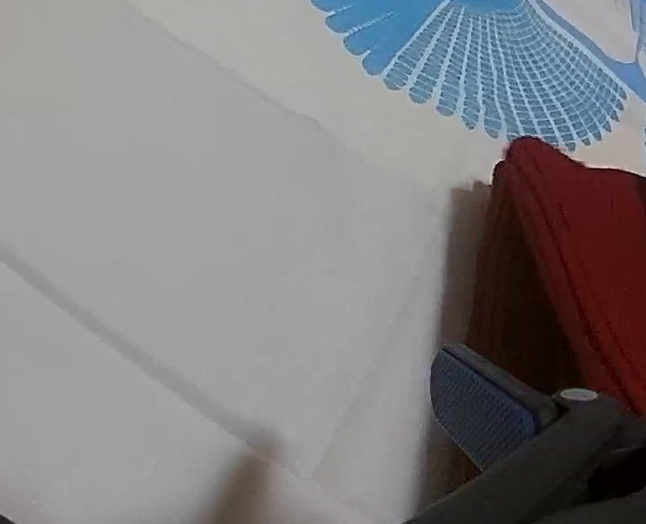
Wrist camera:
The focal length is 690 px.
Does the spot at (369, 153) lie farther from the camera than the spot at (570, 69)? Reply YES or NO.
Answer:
NO
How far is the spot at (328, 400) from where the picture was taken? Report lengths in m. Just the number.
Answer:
0.261
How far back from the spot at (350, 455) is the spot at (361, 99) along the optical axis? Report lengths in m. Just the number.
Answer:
0.081
